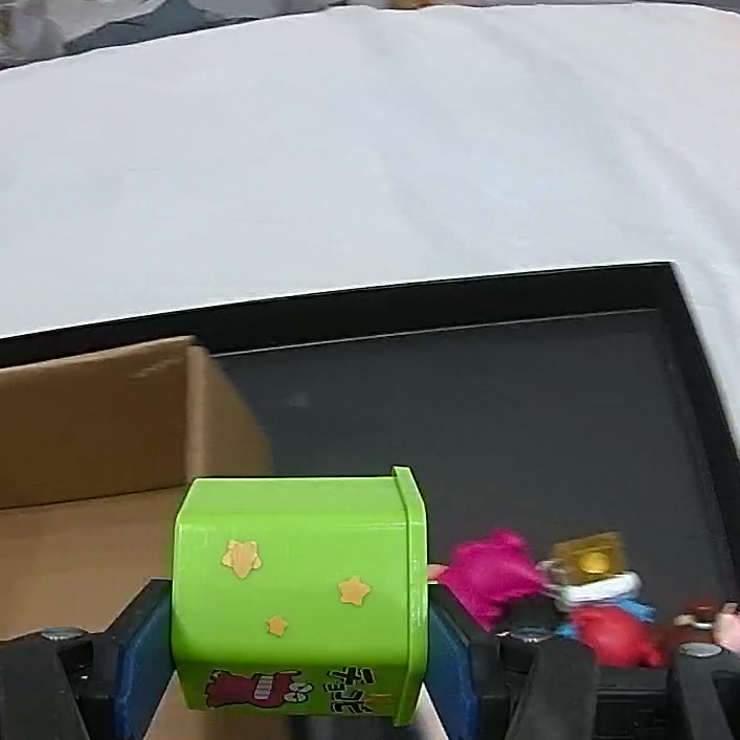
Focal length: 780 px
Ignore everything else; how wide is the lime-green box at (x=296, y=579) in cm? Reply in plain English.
Something like 4.2 cm.

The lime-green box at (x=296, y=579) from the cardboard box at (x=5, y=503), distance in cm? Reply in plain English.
Roughly 25.8 cm.

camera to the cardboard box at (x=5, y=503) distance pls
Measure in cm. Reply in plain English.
Roughly 34.4 cm.

